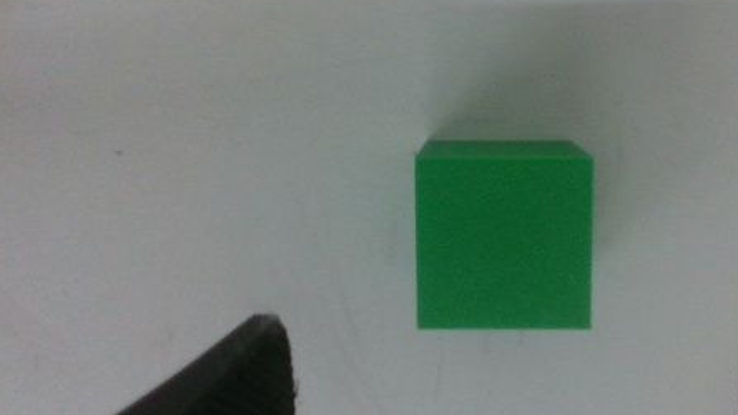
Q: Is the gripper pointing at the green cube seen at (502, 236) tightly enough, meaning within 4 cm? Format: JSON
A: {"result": true}
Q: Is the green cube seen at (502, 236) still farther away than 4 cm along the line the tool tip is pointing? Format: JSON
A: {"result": true}
